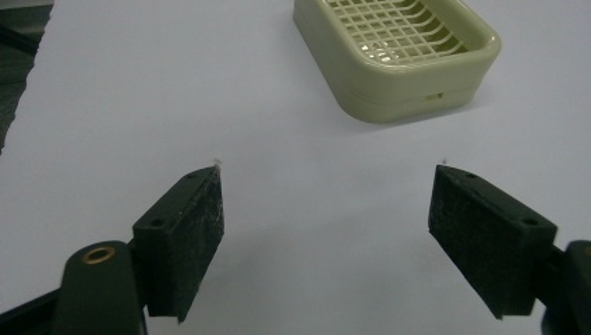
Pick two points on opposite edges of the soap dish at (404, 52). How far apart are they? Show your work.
Actual span ≈ 9.3 cm
Edge pixels: (317, 61), (492, 61)
Apparent span = 492 − 317 = 175 px
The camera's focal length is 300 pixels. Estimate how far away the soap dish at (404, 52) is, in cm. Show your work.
Depth = focal length × actual span / apparent span = 300 × 9.3 / 175 = 15.9 cm
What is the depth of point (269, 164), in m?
0.146
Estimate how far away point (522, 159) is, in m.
0.154
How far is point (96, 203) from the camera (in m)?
0.131
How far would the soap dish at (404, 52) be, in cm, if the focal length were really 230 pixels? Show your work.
Depth = focal length × actual span / apparent span = 230 × 9.3 / 175 = 12.2 cm
